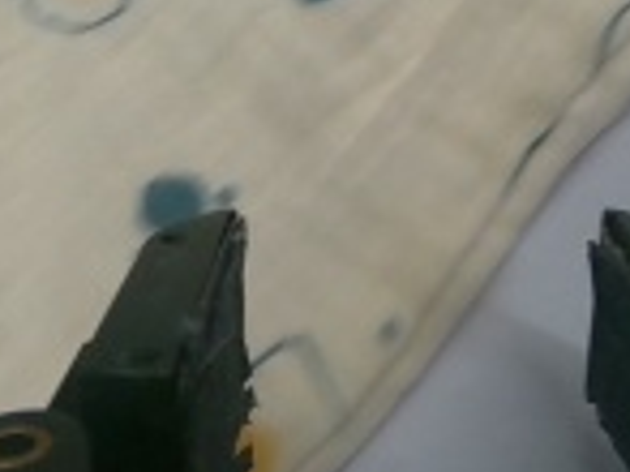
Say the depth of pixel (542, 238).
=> Somewhere near 13.1 centimeters.
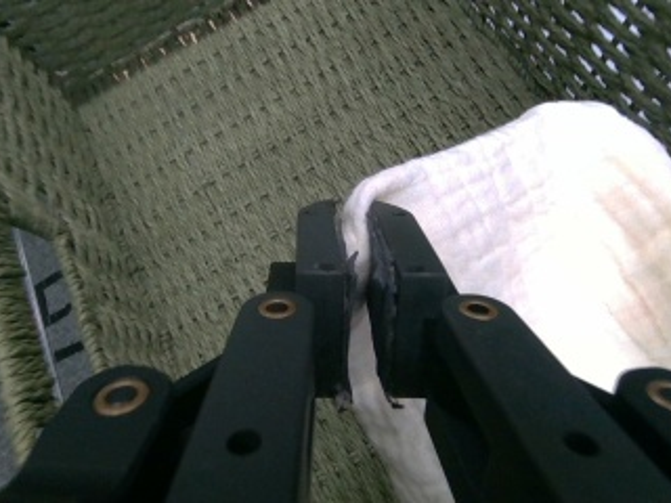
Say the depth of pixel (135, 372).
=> Somewhere near 6.4 centimeters.
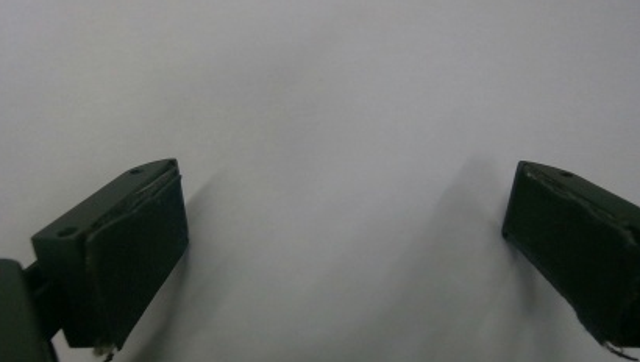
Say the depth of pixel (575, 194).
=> Somewhere near 7.4 centimeters.
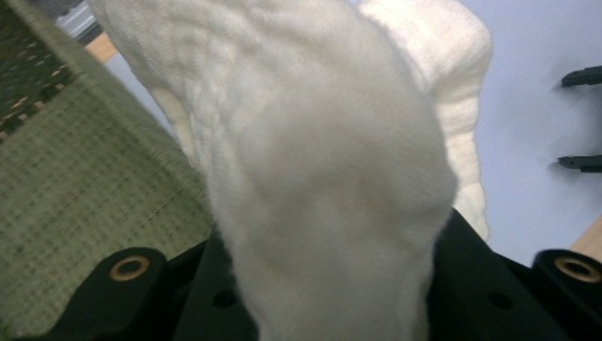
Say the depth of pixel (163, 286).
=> Somewhere near 6.6 centimeters.
